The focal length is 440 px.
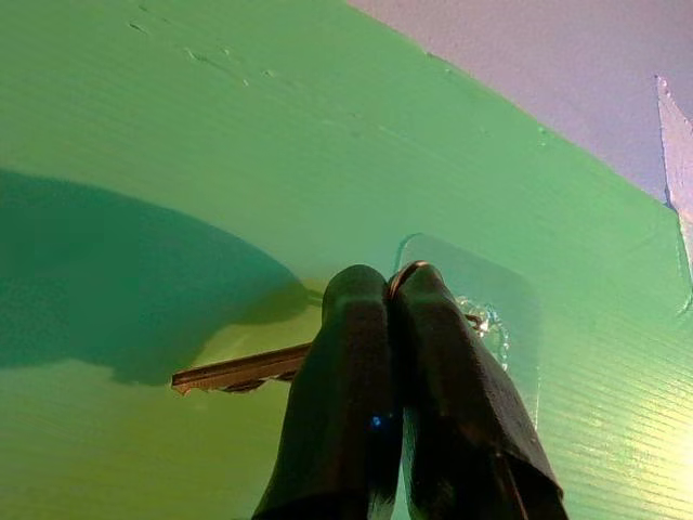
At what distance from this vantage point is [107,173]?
0.099m

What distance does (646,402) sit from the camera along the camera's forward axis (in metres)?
0.172

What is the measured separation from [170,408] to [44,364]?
1.04 inches

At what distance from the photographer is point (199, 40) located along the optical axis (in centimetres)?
11.1

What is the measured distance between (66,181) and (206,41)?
4.9cm

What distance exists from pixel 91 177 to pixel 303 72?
61 millimetres

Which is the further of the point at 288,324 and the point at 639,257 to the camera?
the point at 639,257

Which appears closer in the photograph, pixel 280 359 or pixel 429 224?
pixel 280 359

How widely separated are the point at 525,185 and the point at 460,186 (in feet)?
0.104

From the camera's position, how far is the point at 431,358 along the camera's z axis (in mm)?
68

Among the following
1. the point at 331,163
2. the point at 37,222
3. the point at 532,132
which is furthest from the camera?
the point at 532,132

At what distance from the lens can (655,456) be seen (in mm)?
168

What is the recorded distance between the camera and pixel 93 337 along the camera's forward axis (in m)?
0.093

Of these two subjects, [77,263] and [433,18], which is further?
[433,18]

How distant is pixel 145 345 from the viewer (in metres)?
0.096

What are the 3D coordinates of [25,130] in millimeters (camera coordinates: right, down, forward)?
(-68, -26, 93)

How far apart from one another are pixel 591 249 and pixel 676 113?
105 mm

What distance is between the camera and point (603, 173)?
0.598 feet

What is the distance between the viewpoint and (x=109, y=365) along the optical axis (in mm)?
93

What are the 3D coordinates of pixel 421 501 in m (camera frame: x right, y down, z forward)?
(0.012, 0.039, 0.068)

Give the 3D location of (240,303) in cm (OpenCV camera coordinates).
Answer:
(-2.6, 1.2, 10.6)

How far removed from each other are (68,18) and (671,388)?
240 mm

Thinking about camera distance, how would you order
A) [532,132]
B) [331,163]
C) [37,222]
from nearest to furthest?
[37,222], [331,163], [532,132]
